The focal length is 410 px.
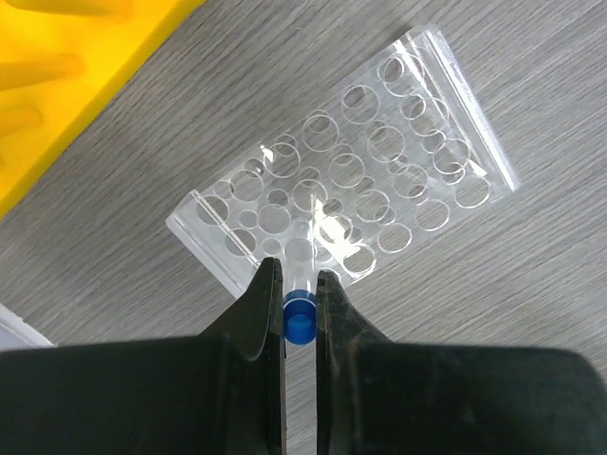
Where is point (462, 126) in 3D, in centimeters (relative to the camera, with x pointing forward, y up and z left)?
(18.9, 4.7, -7.4)

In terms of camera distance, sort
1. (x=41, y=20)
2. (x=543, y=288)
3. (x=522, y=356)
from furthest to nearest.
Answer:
(x=543, y=288) → (x=41, y=20) → (x=522, y=356)

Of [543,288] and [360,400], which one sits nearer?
[360,400]

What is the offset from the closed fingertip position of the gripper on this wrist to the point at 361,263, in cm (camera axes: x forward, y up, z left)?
(7.2, -0.1, -3.1)

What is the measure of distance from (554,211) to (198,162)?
182mm

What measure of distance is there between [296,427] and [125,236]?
0.559 ft

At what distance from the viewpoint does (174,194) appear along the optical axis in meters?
0.21

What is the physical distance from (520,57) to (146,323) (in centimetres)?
24.1

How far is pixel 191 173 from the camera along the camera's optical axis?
0.673 ft

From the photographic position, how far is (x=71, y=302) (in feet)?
0.79

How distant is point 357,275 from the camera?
0.739 ft

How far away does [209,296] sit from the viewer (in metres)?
0.23

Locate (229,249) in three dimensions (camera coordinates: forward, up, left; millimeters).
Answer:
(215, -12, 39)

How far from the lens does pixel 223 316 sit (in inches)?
3.76

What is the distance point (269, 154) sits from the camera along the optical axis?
197 millimetres

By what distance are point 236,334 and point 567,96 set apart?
7.31 inches

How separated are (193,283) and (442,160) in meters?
0.15

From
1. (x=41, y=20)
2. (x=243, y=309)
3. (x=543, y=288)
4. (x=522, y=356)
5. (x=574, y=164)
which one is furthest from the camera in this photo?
(x=543, y=288)

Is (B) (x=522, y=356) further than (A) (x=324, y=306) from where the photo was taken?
No

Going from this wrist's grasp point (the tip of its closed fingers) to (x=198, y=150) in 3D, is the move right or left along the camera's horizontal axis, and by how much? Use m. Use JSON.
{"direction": "left", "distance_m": 0.051}

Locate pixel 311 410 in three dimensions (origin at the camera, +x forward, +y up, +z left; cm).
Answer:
(27.2, -12.2, -0.5)

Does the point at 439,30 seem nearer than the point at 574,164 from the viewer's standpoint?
Yes

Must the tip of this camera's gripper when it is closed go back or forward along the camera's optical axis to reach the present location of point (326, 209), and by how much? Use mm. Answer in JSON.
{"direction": "forward", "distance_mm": 58}

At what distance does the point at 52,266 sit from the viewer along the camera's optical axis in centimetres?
23.0

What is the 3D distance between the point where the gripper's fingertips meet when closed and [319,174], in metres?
0.07

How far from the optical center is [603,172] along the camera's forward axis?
0.20 meters

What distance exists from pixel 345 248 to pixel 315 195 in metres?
0.03
